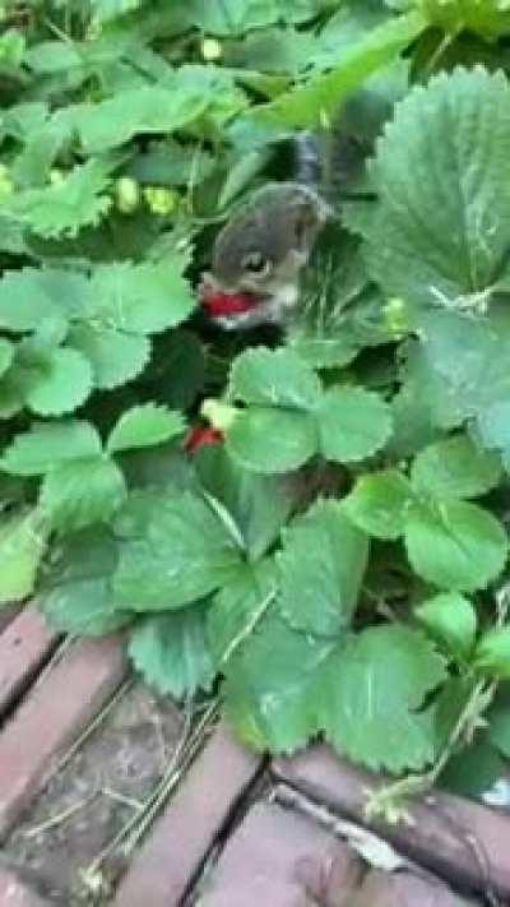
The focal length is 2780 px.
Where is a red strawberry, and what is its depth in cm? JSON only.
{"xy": [226, 301], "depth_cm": 109.6}
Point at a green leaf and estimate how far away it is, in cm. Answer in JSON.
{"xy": [342, 74], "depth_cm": 106.9}
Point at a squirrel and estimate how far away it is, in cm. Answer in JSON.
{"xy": [281, 232], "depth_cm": 108.7}
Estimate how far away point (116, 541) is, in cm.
101.7
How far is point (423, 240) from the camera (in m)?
1.045
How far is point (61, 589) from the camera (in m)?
1.019
